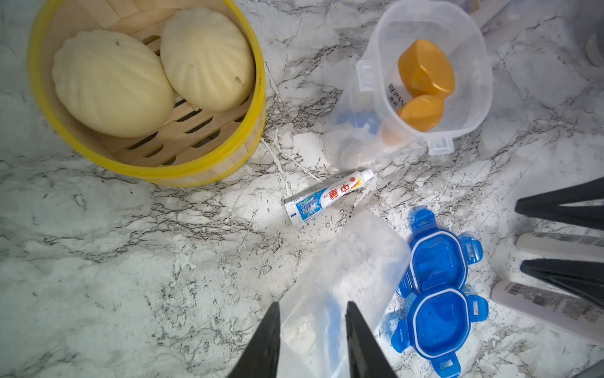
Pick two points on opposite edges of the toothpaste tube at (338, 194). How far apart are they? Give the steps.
Real span: about 9.5 cm
Edges: (289, 216), (366, 182)
Apparent span = sqrt((366 - 289)^2 + (216 - 182)^2) = 84 px
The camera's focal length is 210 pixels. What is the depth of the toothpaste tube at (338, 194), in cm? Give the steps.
Distance from the camera = focal length * real span / apparent span = 210 * 9.5 / 84 = 23.8 cm
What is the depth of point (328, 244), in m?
0.24
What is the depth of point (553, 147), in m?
0.31
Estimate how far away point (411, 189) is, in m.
0.26
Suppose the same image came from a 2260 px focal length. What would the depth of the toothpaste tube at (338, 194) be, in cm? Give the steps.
Distance from the camera = focal length * real span / apparent span = 2260 * 9.5 / 84 = 255.6 cm
